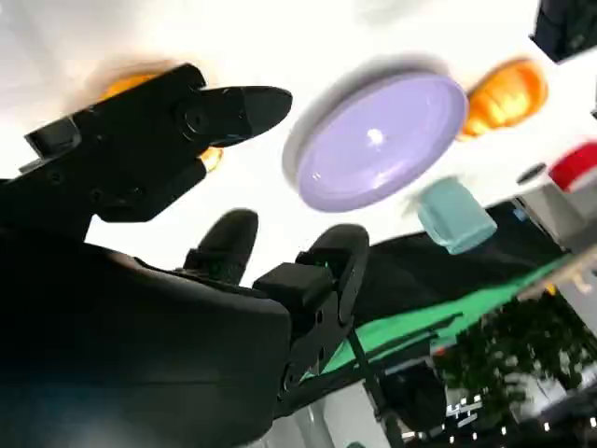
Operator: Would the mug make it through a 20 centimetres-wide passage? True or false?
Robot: True
